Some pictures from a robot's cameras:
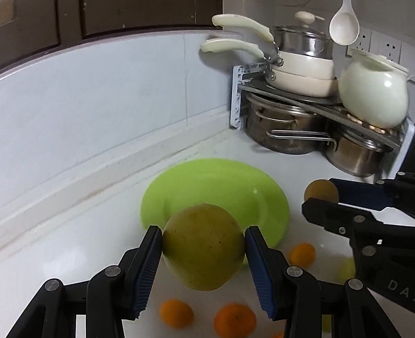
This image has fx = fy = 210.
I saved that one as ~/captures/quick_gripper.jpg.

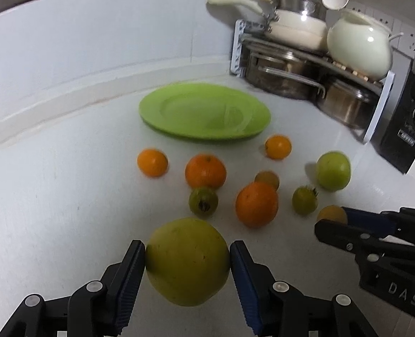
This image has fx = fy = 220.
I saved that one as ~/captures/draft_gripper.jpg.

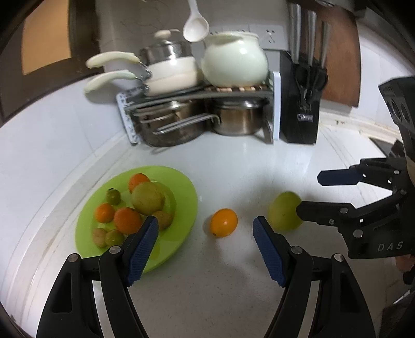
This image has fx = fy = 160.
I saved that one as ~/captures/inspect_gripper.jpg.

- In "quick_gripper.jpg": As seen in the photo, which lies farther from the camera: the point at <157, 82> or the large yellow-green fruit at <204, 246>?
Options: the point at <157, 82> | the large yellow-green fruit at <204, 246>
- the point at <157, 82>
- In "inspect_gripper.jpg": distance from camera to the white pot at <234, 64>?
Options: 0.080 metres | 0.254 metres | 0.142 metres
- 0.254 metres
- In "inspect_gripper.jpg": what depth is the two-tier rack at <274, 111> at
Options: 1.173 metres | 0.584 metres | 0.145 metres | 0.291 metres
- 0.291 metres
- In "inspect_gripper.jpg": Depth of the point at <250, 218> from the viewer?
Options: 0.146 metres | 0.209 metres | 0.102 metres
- 0.209 metres
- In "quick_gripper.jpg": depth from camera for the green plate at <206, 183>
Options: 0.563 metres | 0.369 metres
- 0.369 metres
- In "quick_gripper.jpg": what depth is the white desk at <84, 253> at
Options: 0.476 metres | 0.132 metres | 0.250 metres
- 0.250 metres
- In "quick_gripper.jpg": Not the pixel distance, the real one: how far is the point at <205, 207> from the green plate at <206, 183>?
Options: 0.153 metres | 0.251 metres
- 0.251 metres
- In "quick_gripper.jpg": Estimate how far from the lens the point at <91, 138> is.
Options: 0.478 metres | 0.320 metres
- 0.320 metres
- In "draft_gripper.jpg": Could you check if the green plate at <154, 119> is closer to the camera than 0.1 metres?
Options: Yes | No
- No
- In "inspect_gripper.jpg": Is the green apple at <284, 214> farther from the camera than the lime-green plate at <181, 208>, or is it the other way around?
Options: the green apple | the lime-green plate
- the lime-green plate
